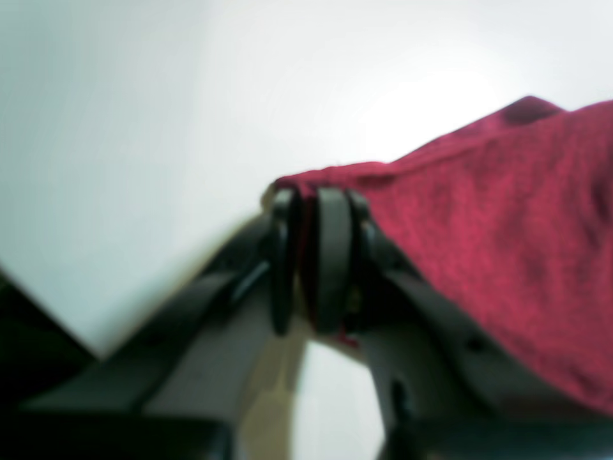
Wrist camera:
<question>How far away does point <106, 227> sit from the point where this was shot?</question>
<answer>I'd say 4.4 inches.</answer>
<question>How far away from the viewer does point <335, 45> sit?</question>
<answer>It's 5.2 inches away.</answer>
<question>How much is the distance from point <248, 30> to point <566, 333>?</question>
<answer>It comes to 6.3 inches.</answer>
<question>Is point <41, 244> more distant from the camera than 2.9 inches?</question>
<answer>Yes.</answer>
